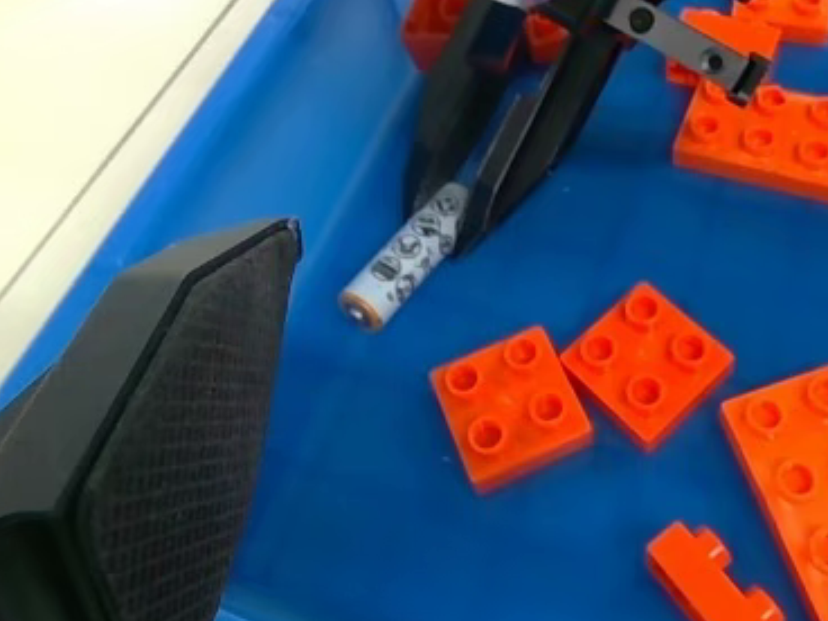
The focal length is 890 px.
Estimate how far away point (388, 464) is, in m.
0.212
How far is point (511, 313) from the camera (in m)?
0.230
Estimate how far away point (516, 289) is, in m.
0.234
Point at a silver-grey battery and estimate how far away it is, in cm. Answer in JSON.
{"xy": [424, 244], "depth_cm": 23.7}
